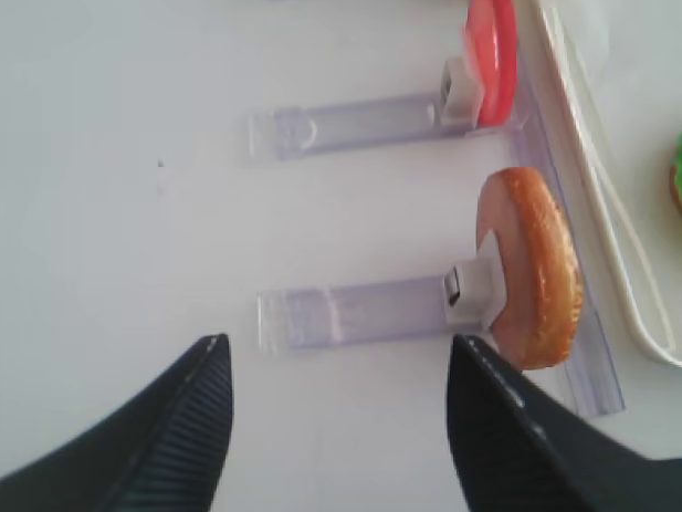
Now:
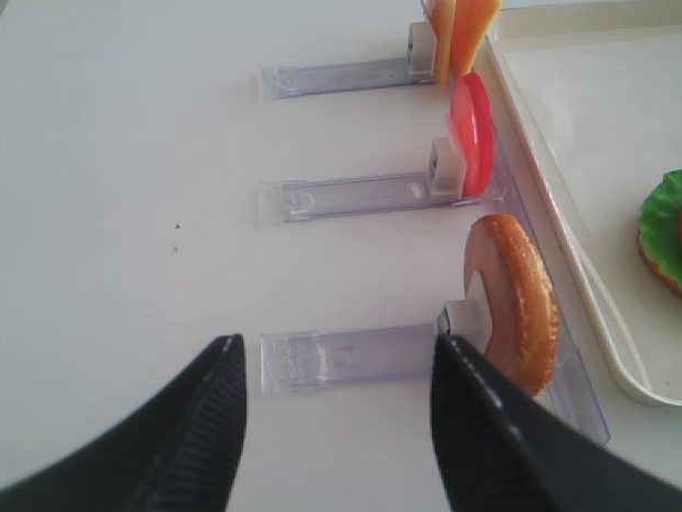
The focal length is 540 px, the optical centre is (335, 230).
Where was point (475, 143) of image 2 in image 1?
[496, 68]
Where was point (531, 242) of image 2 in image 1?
[557, 208]
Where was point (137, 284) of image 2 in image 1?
[122, 233]
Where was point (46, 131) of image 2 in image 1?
[7, 51]
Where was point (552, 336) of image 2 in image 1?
[574, 318]
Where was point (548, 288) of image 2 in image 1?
[574, 265]
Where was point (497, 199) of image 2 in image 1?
[517, 128]
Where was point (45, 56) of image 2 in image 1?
out of view
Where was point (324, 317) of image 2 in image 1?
[324, 268]
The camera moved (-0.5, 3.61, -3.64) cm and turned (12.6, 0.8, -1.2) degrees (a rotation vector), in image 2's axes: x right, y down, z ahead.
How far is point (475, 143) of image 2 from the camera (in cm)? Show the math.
Same point in image 1: (496, 68)
Lens distortion: small
Without the rotation = (496, 68) rotated by (-12.6, -0.8, 1.2) degrees = (484, 195)
Parallax in y = 195 - 143 = 52 px
Pixels from centre = 195 - 230 = -35 px
Depth = (focal length × move down - pixels from centre × move ahead) / parallax = (540 × 3.61 - (-35) × (-3.64)) / 52 = (1949.4 - 127.4) / 52 = 1822 / 52 = 35.0 cm
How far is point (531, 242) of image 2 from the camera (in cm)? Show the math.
Same point in image 1: (557, 208)
Lens distortion: small
Without the rotation = (557, 208) rotated by (-12.6, -0.8, 1.2) degrees = (551, 332)
Parallax in y = 332 - 242 = 90 px
Pixels from centre = 332 - 230 = 102 px
Depth = (focal length × move down - pixels from centre × move ahead) / parallax = (540 × 3.61 - 102 × (-3.64)) / 90 = (1949.4 - (-371.28)) / 90 = 2320.68 / 90 = 25.8 cm
